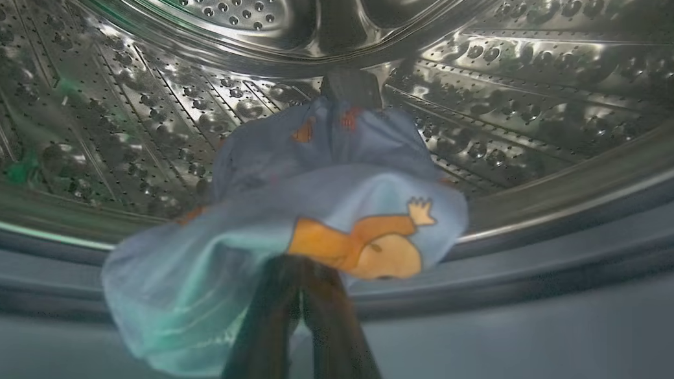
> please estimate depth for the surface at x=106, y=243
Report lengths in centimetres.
I'd say 13.8 centimetres.
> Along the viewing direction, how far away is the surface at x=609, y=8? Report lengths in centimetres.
Around 21.2 centimetres.
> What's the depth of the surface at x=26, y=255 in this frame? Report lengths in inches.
That's 4.5 inches.
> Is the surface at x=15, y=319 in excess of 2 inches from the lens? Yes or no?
Yes.
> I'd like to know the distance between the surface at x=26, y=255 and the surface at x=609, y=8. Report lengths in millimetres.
Around 353 millimetres.
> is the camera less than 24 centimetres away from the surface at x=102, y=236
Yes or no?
Yes.
